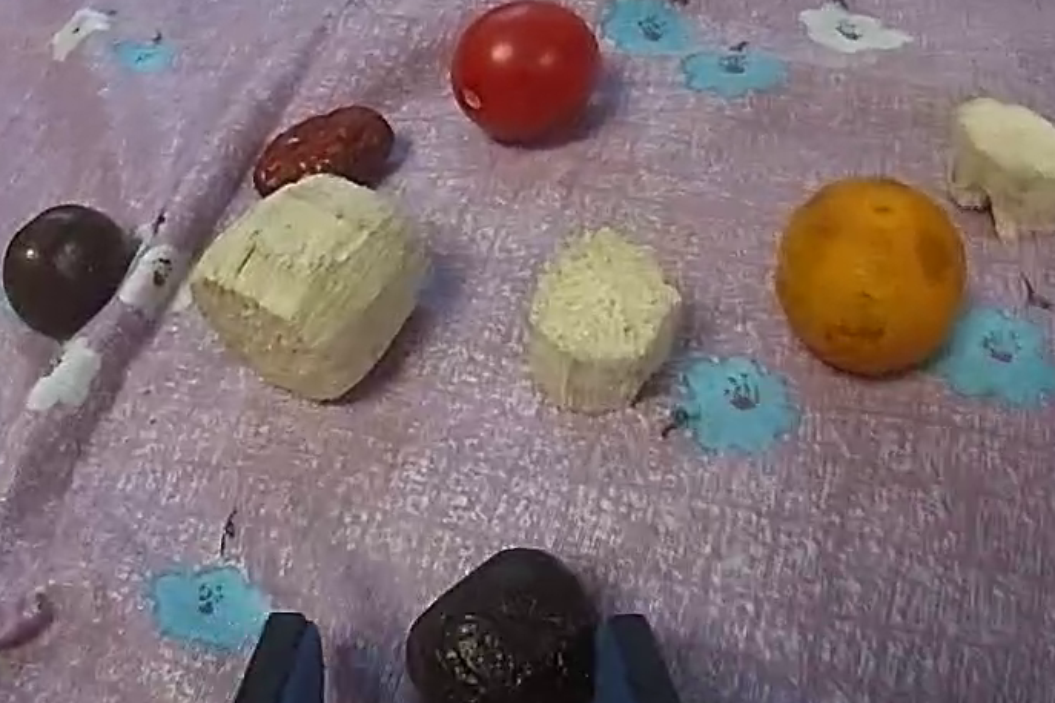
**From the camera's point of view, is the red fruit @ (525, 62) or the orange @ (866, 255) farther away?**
I think the red fruit.

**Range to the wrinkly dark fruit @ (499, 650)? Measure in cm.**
About 11.6 centimeters from the camera.

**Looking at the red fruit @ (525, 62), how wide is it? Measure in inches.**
1.2 inches

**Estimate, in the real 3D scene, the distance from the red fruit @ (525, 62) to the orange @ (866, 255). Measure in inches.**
I get 3.2 inches.

